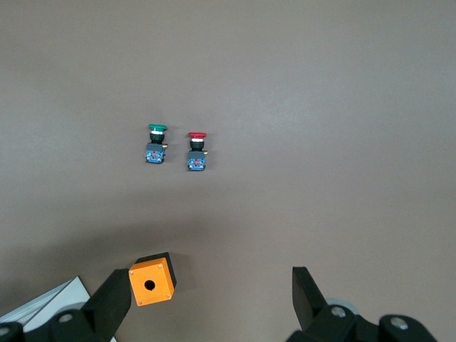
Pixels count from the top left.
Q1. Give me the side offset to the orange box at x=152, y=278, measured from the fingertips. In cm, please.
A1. 14.0 cm left

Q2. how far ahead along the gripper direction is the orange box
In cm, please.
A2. 36.9 cm

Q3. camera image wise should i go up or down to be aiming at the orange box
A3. Down

